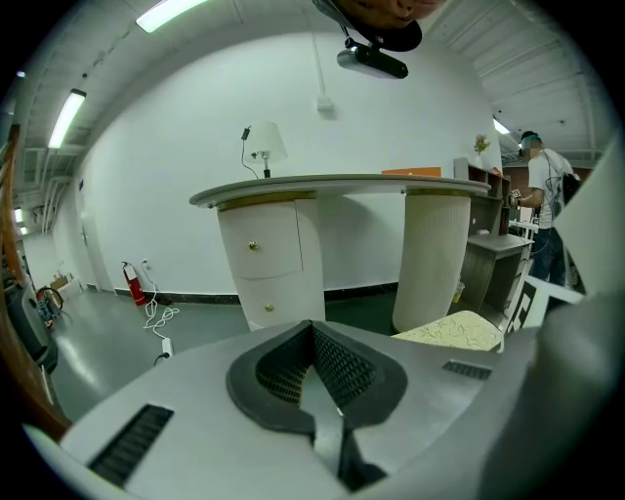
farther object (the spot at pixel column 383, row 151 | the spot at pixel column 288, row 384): spot at pixel column 383, row 151
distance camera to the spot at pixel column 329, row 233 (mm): 915
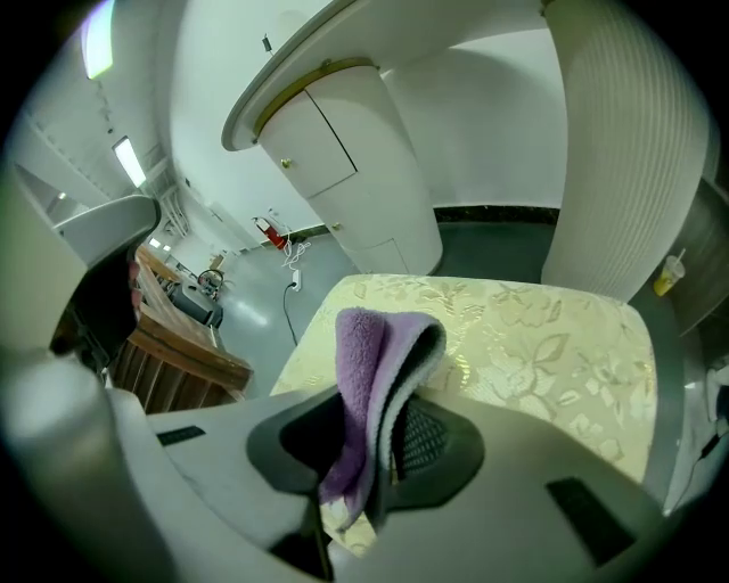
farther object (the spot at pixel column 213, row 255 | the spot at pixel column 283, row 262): spot at pixel column 213, row 255
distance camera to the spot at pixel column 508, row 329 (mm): 94
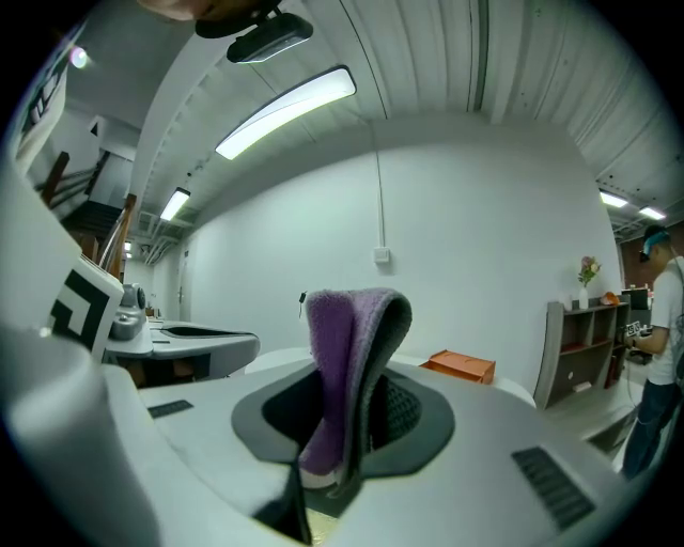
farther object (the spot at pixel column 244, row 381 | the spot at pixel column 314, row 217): spot at pixel column 314, row 217
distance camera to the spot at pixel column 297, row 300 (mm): 1173
